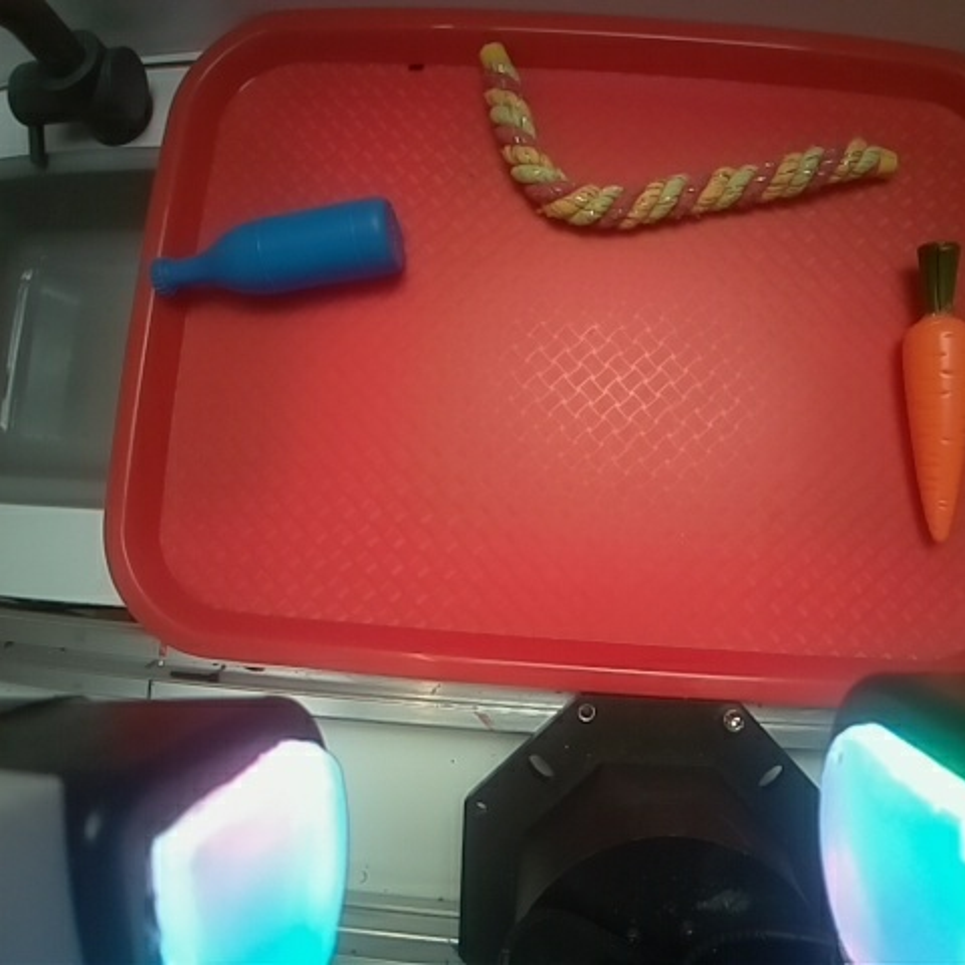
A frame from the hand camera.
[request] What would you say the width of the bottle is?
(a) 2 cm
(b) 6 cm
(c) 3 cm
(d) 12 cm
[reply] c
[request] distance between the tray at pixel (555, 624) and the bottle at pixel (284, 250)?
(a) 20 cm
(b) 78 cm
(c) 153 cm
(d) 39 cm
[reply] a
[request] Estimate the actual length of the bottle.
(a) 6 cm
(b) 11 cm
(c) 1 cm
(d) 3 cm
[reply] b
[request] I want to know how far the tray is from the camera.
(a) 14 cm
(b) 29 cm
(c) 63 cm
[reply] b
